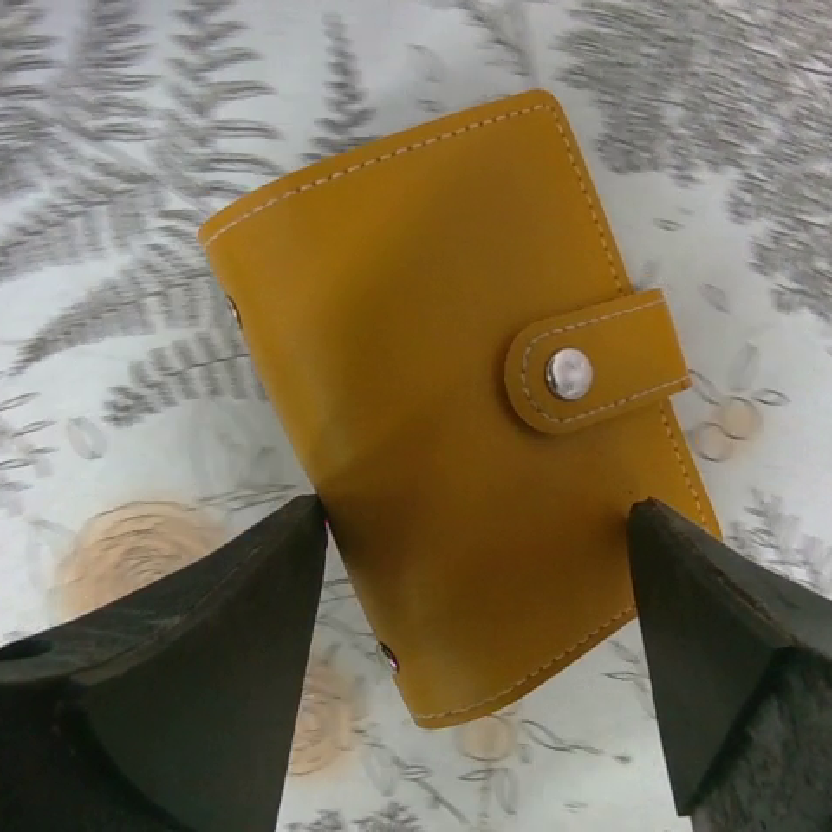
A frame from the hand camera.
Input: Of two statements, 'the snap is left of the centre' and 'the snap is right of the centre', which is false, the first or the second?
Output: The first.
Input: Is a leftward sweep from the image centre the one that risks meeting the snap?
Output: No.
